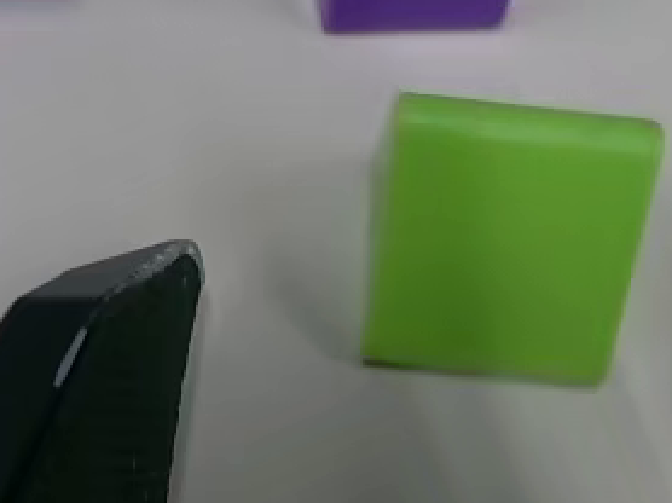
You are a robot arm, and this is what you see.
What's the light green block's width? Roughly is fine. approximately 32 millimeters
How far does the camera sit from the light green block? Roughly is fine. approximately 112 millimeters
